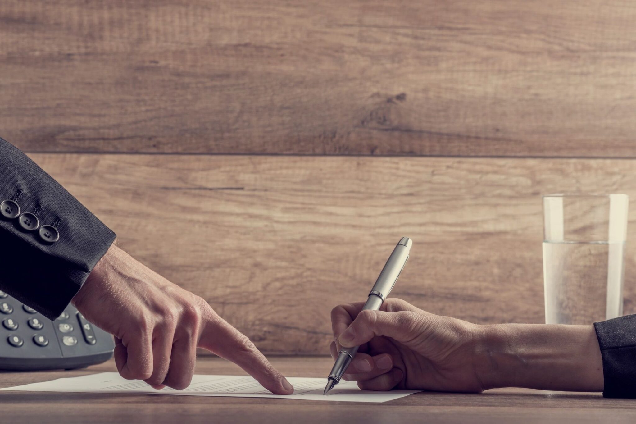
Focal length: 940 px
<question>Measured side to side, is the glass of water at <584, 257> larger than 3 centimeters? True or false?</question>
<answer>true</answer>
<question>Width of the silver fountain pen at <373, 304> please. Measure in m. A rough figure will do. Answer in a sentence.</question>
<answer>A grasp on the silver fountain pen at <373, 304> requires a jaw opening of about 0.01 meters.</answer>
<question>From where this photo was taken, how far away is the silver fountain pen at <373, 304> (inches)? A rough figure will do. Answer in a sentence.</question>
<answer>The camera sees the silver fountain pen at <373, 304> at a depth of 28 inches.</answer>
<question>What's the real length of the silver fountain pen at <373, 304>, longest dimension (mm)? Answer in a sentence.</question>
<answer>The estimate for the length of the silver fountain pen at <373, 304> is 137 millimeters.</answer>
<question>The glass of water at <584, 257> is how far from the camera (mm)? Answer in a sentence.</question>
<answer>The depth of the glass of water at <584, 257> is 831 millimeters.</answer>
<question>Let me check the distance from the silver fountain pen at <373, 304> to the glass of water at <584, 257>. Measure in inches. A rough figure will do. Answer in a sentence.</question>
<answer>A string stretched from the silver fountain pen at <373, 304> to the glass of water at <584, 257> would measure 9 inches.</answer>
